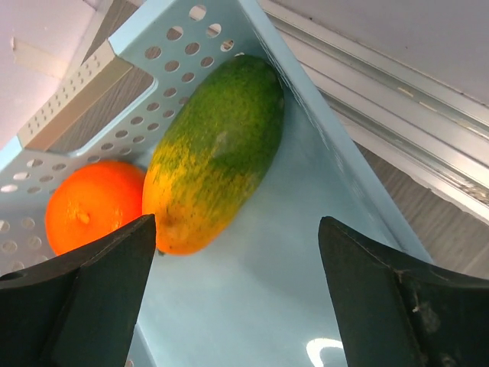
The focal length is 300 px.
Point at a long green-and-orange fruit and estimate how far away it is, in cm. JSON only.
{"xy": [212, 157], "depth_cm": 14.6}
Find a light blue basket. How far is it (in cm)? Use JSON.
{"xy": [245, 302], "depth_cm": 19.8}
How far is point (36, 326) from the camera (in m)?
0.063
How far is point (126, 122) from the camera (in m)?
0.188
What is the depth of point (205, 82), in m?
0.164
